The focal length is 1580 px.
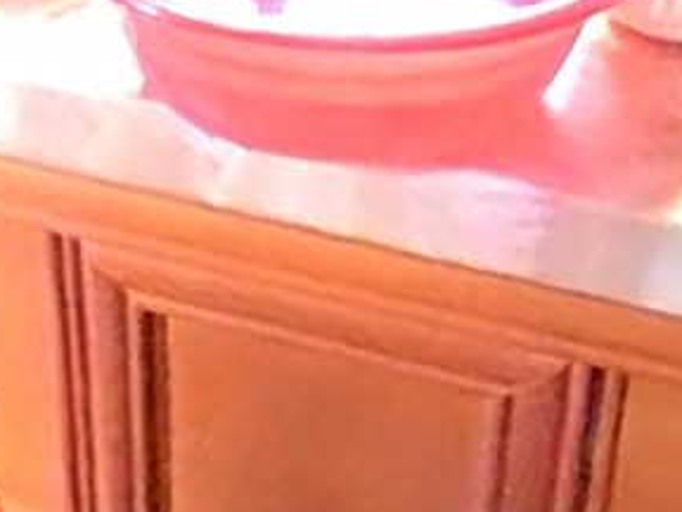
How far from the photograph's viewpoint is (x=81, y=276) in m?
0.979

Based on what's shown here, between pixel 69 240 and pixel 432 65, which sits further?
pixel 69 240

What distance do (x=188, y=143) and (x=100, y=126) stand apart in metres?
0.061

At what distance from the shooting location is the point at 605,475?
92.5 centimetres

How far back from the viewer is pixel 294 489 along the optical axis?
40.60 inches

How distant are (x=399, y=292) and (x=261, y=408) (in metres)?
0.172

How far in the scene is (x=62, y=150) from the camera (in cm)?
89.1

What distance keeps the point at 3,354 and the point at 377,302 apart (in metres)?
0.294

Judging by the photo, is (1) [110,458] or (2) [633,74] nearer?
(2) [633,74]

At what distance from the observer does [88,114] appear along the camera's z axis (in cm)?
87.3

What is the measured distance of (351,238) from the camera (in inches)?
33.29

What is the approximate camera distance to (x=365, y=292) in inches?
34.53

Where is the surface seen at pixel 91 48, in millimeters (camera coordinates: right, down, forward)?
(-140, -116, 881)

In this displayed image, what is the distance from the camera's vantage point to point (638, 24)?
0.940 meters

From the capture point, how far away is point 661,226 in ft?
2.595

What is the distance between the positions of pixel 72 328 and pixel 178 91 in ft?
0.792

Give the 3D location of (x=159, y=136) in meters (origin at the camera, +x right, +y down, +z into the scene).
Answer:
(-0.098, -0.064, 0.848)

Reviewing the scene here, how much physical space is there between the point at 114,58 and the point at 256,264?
0.465 ft

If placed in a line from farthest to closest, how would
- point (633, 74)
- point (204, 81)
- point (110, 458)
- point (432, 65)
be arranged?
point (110, 458), point (633, 74), point (204, 81), point (432, 65)

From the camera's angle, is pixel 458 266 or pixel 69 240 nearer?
pixel 458 266

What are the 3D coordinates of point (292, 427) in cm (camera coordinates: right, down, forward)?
(-3.1, 10.7, 99.8)

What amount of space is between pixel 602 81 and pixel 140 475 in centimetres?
40.9

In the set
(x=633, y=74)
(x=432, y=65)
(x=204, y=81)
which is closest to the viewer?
(x=432, y=65)
